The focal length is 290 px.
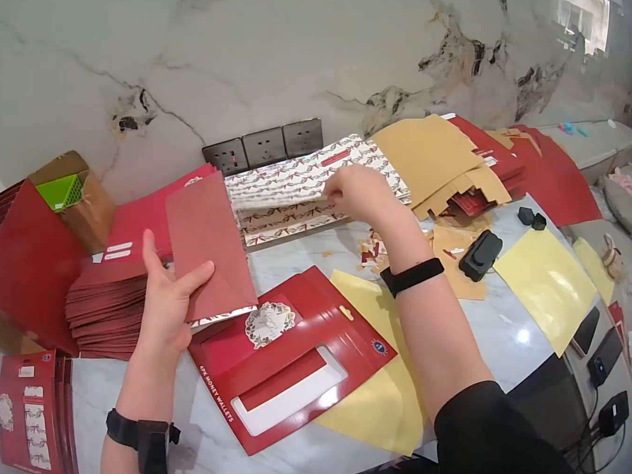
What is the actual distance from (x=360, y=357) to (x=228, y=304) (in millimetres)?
186

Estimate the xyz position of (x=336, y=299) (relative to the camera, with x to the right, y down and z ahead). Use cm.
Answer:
(3.1, 9.1, 42.2)

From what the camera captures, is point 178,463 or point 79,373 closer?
point 178,463

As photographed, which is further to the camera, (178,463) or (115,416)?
(178,463)

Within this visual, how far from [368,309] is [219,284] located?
215 millimetres

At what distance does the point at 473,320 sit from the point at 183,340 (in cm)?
40.3

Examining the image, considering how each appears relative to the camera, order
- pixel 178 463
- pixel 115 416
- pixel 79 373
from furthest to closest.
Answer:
pixel 79 373
pixel 178 463
pixel 115 416

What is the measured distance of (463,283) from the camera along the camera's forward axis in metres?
0.42

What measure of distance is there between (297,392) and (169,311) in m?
0.19

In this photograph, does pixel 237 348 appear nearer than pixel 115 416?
No

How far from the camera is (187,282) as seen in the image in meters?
0.30

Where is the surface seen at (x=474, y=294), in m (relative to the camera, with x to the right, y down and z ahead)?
(0.258, 0.093, 0.411)

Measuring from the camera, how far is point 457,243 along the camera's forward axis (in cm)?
47.3

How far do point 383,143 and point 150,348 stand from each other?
584 mm

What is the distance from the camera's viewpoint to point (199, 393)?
13.19 inches

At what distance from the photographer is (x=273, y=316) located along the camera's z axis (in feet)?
1.28

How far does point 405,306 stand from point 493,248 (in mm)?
243

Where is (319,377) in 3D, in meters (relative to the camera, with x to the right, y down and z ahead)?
(0.009, 0.184, 0.351)

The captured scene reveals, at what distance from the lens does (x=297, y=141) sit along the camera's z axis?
600 millimetres

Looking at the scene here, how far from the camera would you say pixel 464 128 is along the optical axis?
24.19 inches

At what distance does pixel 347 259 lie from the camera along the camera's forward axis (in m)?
0.47

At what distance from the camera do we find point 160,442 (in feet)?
0.65

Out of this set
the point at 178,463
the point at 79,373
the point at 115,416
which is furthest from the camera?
the point at 79,373
